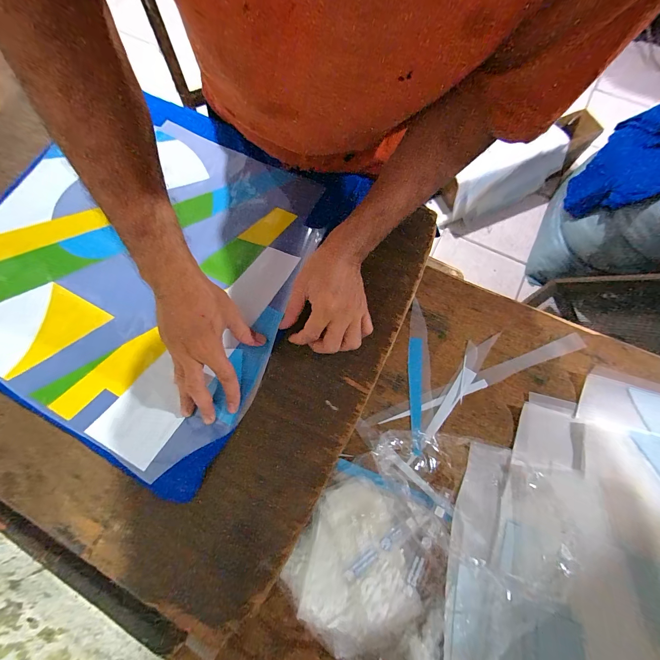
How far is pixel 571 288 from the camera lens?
1105 mm

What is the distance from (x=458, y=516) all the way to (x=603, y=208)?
4.060 feet

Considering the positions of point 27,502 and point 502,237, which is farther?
point 502,237

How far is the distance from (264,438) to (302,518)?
100 mm

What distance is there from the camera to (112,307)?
42.7 centimetres

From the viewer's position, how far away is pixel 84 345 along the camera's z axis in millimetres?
414

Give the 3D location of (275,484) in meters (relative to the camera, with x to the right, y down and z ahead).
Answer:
(-0.065, 0.186, 0.357)

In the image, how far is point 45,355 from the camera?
41.2 centimetres

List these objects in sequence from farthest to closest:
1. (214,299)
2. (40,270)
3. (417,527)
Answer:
1. (40,270)
2. (417,527)
3. (214,299)

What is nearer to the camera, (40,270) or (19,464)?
(19,464)

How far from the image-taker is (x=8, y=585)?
0.34 meters

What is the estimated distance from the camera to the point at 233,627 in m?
0.32

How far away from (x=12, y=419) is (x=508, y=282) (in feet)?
5.26

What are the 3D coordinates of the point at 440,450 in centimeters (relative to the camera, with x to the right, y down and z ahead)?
(14.2, 15.4, 38.0)

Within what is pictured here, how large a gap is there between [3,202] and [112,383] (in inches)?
14.52

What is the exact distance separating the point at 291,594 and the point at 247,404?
0.23 m

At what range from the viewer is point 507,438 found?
1.267 feet

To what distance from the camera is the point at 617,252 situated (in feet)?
3.22

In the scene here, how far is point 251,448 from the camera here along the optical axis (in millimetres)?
369

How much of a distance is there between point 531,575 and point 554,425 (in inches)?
6.82

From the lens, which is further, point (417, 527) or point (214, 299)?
point (417, 527)

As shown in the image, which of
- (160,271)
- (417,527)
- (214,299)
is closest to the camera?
(160,271)

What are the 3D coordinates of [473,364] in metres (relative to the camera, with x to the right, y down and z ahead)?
(0.202, 0.048, 0.419)
